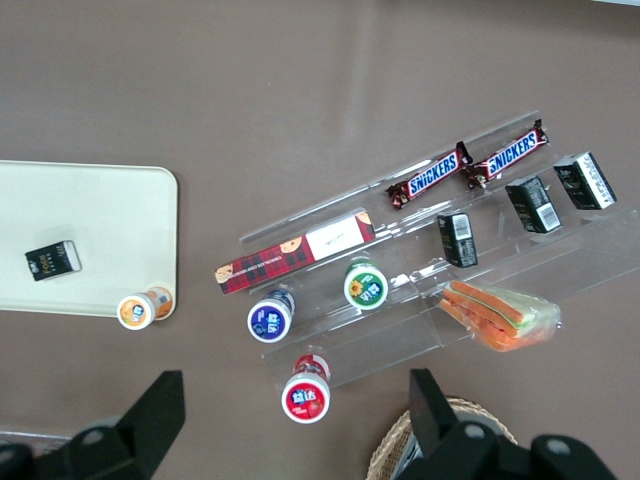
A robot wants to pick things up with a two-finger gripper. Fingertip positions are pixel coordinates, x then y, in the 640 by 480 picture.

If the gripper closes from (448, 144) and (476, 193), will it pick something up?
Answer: No

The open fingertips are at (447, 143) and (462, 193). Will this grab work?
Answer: Yes

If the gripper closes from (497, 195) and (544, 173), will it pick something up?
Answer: Yes

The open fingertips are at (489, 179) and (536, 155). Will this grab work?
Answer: No

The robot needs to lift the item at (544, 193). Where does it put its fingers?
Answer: [[499, 209], [562, 201]]

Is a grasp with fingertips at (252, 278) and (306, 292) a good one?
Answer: No

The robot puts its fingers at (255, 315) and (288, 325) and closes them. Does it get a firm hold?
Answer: No

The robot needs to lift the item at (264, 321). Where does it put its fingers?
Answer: [[250, 299], [295, 331]]

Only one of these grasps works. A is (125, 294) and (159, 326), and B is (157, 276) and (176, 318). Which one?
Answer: A

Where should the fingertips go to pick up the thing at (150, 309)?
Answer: [[134, 287], [154, 328]]

